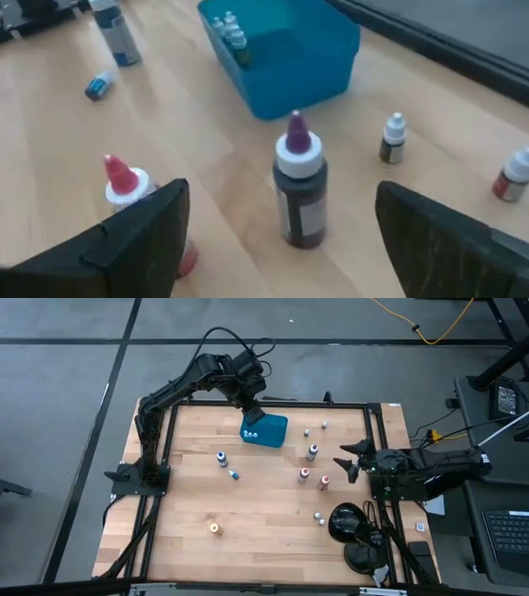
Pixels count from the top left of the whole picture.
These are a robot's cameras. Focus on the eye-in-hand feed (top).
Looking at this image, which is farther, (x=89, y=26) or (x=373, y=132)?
(x=89, y=26)

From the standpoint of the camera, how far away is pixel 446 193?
28.7 cm

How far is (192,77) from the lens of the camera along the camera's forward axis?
0.443 meters

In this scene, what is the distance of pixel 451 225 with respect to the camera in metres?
0.075

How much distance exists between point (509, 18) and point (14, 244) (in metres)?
2.304

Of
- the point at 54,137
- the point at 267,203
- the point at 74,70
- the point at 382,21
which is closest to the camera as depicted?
the point at 267,203

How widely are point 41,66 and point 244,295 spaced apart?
47.5 cm

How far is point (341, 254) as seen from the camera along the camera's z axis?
26.3cm

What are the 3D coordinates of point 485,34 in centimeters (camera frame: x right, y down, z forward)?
(111.6, -58.0, 180.5)

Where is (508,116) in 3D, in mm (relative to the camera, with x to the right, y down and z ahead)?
(226, -30, 332)

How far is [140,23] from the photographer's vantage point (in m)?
0.565

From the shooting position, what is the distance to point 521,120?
1.071ft

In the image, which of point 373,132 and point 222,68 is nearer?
point 373,132

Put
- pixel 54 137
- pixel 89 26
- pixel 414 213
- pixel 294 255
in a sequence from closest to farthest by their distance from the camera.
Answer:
1. pixel 414 213
2. pixel 294 255
3. pixel 54 137
4. pixel 89 26

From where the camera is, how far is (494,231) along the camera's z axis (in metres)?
0.073

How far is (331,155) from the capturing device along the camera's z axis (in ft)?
1.077

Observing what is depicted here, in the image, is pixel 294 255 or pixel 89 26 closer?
pixel 294 255

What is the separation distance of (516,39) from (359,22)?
5.643ft

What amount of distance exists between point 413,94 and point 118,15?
36.4 centimetres

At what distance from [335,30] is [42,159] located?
13.90 inches

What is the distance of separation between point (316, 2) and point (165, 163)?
25.3 centimetres

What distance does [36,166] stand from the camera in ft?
1.214

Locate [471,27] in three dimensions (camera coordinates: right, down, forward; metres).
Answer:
(1.080, -0.631, 1.856)
